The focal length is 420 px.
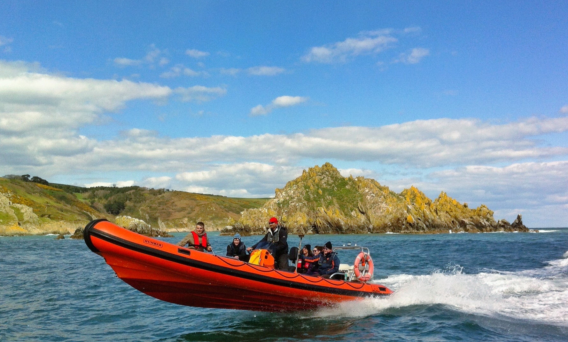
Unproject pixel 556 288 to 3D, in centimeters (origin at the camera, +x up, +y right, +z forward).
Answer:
(-386, 892, 1375)

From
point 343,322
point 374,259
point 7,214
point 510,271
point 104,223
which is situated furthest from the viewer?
point 7,214

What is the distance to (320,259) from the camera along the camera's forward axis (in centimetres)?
1129

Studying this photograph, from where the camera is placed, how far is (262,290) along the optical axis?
372 inches

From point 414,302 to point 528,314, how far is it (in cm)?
274

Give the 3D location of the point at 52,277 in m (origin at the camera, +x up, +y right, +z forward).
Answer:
(-4.58, -9.96, 18.06)

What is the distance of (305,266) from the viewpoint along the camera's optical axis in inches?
440

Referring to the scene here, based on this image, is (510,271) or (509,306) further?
(510,271)

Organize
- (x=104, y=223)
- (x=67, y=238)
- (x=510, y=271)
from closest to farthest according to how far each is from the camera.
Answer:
(x=104, y=223) < (x=510, y=271) < (x=67, y=238)

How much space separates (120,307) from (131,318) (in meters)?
1.49

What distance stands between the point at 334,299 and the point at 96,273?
13.6 meters

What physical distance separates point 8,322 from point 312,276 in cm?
720

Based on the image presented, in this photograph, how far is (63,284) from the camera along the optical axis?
16090mm

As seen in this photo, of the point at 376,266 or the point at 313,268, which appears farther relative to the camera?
the point at 376,266

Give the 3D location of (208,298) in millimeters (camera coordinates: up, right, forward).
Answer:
(-2912, -1726, 9560)

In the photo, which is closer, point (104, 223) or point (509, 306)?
point (104, 223)

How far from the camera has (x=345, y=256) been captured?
27.8 metres

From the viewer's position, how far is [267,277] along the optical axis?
939cm

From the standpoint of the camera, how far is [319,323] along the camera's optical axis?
9.83 meters

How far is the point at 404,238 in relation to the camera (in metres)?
54.8

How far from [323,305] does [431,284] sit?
14.4 ft

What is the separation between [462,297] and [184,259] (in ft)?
26.4

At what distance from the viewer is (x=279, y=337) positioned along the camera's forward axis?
8.79 m
